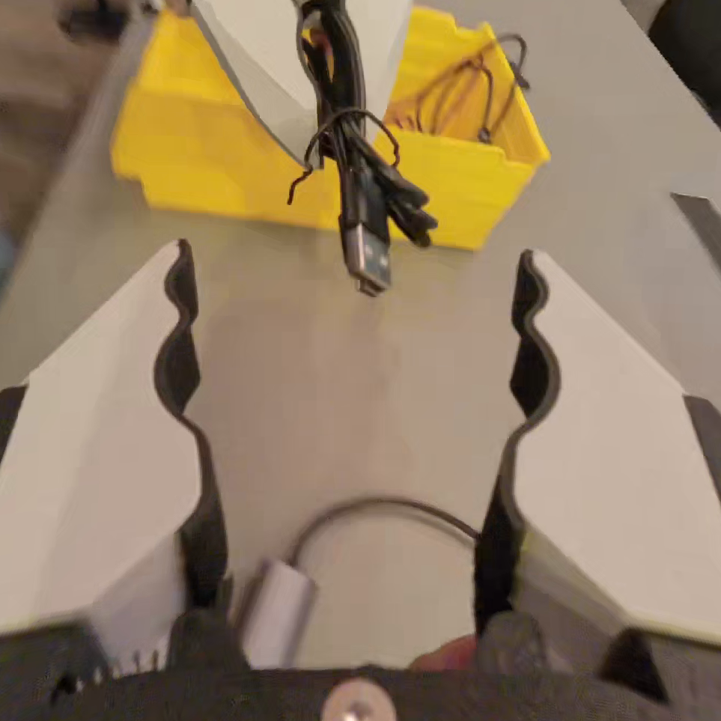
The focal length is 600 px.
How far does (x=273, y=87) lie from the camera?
0.161 m

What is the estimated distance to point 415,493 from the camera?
0.352 m

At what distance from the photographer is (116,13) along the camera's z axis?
1825 millimetres

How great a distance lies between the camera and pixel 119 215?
0.423 meters

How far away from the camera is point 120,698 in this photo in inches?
2.11

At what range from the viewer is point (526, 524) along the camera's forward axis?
72mm

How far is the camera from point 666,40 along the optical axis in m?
1.226

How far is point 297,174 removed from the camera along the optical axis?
416 millimetres
